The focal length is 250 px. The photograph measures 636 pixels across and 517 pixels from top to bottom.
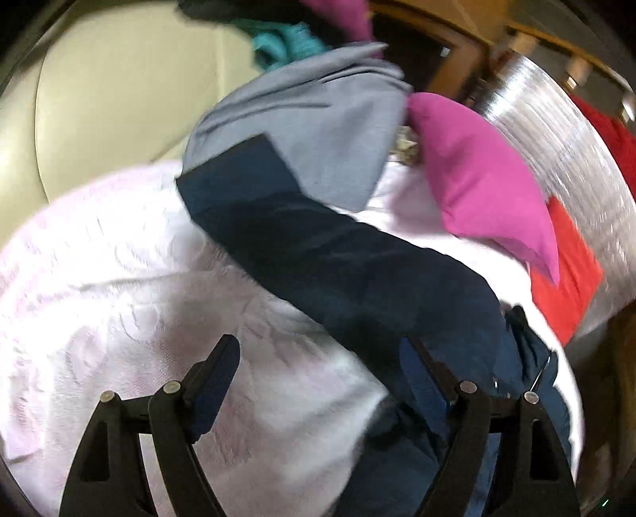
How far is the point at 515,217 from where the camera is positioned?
0.23 m

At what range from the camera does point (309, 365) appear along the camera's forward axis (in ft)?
0.54

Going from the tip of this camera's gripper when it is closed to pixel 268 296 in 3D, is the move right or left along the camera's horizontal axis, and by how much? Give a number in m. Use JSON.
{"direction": "left", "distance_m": 0.038}

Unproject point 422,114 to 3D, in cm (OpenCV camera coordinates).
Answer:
(17.0, -25.5, 30.9)

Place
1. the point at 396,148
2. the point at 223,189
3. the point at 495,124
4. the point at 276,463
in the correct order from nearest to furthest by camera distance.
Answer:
the point at 276,463 < the point at 223,189 < the point at 396,148 < the point at 495,124

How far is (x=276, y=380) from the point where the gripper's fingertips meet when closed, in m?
0.05

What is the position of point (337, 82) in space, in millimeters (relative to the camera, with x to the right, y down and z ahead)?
(30, -295, 295)

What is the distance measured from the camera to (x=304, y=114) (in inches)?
10.54

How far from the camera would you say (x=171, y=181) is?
0.21 metres

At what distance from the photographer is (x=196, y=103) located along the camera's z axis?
0.738ft

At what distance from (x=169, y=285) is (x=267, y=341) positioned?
0.280 ft

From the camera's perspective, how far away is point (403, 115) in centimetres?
33.1

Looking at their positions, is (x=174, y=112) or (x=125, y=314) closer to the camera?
(x=125, y=314)

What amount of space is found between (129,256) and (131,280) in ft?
0.08

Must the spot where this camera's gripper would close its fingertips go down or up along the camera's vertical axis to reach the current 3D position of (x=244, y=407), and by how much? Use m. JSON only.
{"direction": "down", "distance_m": 0.050}

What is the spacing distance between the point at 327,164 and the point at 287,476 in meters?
0.32

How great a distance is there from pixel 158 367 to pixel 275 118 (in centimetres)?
28.8

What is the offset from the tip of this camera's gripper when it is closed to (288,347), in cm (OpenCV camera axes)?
(-2.0, 1.9, 3.7)

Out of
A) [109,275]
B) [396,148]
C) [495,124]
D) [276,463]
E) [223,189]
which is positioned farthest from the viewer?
[495,124]

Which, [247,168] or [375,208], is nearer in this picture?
[247,168]

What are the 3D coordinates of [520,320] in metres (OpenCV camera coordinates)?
(0.314, 0.075, 0.274)

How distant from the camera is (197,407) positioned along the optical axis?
0.06m

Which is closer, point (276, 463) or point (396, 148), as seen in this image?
point (276, 463)

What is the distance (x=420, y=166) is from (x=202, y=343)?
39.7 cm

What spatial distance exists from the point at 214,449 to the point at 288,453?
4.6cm

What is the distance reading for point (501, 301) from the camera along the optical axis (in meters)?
0.35

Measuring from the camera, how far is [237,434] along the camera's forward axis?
0.391 feet
